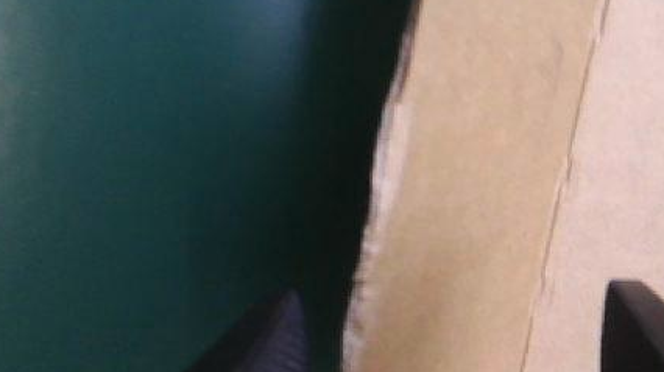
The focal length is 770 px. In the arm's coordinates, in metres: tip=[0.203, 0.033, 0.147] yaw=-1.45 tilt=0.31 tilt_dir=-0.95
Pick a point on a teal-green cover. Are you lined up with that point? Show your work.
Teal-green cover: at (111, 39)
Going straight down, the gripper lands at: (420, 286)
Offset right in the image ≈ -0.054 m
Offset up in the image ≈ 0.044 m
Image right, in the arm's axes = (cos(yaw), sin(yaw)) = (cos(-1.45), sin(-1.45)) = (0.121, -0.993)
Image up, in the arm's axes = (-sin(yaw), cos(yaw)) = (0.993, 0.121)
Move = offset right × image right + offset up × image up = -0.054 × (0.121, -0.993) + 0.044 × (0.993, 0.121) = (0.037, 0.059) m
New position = tip + move = (0.203, 0.033) + (0.037, 0.059) = (0.240, 0.092) m
Distance to move = √(0.037² + 0.059²) = 0.070 m
Lined up (within 0.02 m)? 0.070 ≥ 0.02, so no
